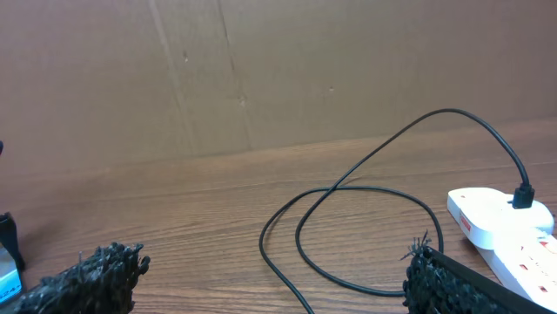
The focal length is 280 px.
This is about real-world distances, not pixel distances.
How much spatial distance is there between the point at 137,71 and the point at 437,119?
65.1 centimetres

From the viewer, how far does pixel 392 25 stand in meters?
0.513

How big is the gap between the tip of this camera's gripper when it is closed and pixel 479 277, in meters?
0.057

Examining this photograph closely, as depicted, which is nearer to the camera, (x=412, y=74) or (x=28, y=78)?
(x=412, y=74)

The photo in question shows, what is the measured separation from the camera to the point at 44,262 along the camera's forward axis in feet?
1.417

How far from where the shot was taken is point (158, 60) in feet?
1.994

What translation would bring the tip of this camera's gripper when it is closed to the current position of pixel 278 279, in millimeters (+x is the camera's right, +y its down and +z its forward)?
(2, 106, 226)

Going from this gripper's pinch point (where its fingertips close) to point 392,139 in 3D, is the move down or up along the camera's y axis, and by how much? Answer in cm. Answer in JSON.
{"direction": "up", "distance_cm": 6.8}

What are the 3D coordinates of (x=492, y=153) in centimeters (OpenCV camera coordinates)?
(35.9, -0.4, 46.5)

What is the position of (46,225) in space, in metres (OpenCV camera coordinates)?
(-0.439, 0.133, 0.535)

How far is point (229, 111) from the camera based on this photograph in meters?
0.634

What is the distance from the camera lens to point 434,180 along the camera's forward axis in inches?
16.92

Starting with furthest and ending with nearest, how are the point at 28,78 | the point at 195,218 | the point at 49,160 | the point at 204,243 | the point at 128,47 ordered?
the point at 49,160 → the point at 28,78 → the point at 128,47 → the point at 195,218 → the point at 204,243

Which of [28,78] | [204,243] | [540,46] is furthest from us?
[28,78]

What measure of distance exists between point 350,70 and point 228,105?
0.883ft

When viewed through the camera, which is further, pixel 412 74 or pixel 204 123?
pixel 204 123

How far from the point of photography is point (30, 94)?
27.29 inches

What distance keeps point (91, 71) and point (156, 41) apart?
0.185 metres

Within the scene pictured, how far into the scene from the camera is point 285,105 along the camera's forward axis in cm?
61.1

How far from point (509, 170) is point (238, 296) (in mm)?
424

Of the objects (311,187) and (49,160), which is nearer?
(311,187)

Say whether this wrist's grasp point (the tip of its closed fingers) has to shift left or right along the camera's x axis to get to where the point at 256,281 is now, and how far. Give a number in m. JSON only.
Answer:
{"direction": "left", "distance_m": 0.023}

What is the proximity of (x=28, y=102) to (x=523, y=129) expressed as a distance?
3.602ft

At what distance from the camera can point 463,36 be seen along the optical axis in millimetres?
504

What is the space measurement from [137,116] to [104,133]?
11.3cm

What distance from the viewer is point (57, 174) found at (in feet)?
2.578

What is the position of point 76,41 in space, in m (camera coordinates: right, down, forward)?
(-0.442, -0.252, 0.619)
